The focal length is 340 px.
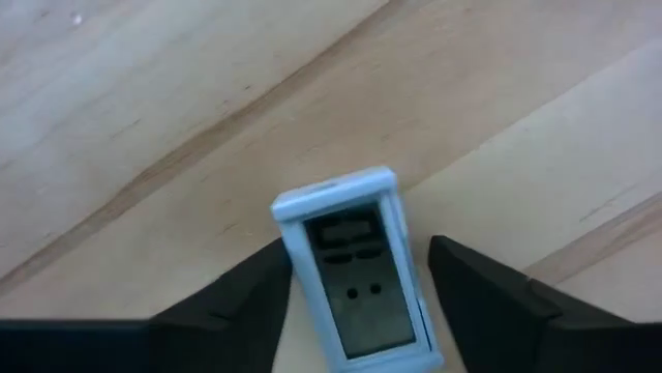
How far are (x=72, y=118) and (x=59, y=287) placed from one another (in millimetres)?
54

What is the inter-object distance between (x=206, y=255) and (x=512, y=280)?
0.08 m

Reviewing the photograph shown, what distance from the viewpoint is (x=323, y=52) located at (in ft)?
0.29

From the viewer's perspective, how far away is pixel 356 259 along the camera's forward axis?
0.286 ft

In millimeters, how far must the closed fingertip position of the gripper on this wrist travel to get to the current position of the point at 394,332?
27

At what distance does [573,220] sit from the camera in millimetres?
100

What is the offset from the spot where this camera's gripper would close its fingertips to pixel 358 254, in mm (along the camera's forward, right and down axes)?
(-22, -4, -2)

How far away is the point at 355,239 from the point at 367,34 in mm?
54

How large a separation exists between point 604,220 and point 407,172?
63mm

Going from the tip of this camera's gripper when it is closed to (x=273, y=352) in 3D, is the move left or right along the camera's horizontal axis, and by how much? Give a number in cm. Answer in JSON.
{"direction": "left", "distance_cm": 2.5}

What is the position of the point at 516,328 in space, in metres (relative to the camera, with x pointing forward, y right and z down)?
(0.064, 0.035, 0.027)

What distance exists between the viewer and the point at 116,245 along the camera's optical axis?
0.332ft

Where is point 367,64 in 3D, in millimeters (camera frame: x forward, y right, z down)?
(90, 9, -33)

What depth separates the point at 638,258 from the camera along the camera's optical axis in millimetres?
103

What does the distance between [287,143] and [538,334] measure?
7.2cm

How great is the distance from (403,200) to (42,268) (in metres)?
0.11

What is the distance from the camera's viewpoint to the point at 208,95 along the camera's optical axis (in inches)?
3.60

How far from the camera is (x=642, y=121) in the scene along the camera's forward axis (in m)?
0.09

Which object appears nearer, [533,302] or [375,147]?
[533,302]

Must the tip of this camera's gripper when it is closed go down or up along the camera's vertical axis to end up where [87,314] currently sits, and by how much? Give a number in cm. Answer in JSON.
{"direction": "down", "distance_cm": 2.1}

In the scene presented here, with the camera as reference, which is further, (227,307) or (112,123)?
(112,123)

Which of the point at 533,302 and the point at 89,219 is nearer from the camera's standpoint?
the point at 533,302

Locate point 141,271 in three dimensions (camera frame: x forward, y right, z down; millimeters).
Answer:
(103, -60, 25)

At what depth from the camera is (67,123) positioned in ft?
0.30

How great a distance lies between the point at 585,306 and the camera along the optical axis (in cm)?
6.3
